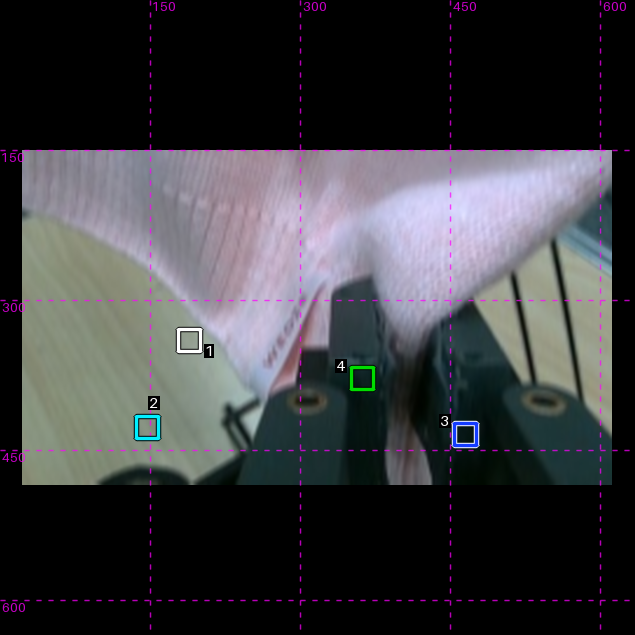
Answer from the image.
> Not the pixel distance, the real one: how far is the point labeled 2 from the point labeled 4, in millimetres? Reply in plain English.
approx 327 millimetres
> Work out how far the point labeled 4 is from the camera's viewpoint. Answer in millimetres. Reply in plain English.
The point labeled 4 sits about 74 millimetres away.
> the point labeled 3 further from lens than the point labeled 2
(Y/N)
N
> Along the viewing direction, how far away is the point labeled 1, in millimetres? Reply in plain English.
Somewhere near 407 millimetres.
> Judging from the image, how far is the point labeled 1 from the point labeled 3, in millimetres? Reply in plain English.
356 millimetres
